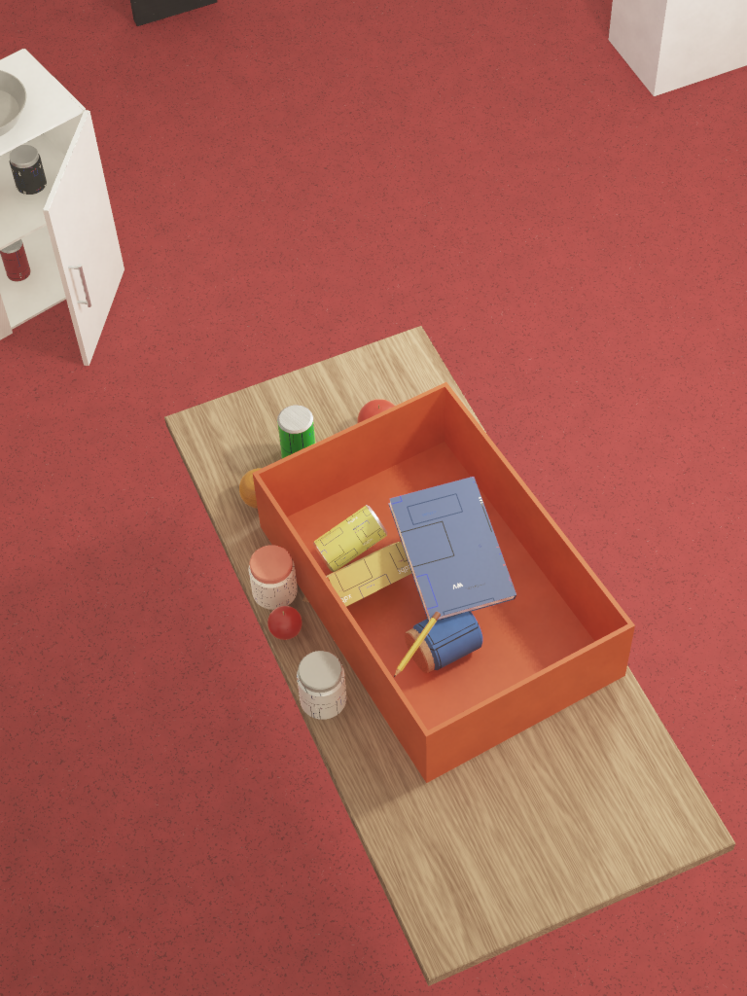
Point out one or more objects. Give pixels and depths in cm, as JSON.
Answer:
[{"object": "pencil", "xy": [417, 643], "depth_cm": 282.1}, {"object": "can", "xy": [295, 429], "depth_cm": 307.8}]

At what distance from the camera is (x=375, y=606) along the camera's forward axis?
2.995 m

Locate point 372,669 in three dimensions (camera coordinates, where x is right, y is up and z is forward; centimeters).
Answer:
(-0.2, -28.6, 279.5)

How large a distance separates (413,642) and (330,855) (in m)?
0.949

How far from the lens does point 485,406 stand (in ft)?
14.225

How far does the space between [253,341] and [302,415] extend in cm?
142.5

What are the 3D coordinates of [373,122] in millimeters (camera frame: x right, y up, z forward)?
(-1, 1109, 4955)

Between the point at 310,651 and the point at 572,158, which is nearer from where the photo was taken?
the point at 310,651

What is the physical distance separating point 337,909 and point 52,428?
150.4cm

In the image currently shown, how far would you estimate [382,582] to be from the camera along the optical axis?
9.625 feet

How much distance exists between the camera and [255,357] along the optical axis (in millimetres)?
4451

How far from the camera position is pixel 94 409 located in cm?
436.5

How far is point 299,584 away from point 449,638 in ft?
1.045

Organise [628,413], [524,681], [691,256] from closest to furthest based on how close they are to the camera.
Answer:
[524,681] < [628,413] < [691,256]

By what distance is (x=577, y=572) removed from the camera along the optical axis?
2873mm

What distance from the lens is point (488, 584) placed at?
288.1 cm

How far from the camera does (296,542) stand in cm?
289.1

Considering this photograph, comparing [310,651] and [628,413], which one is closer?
[310,651]
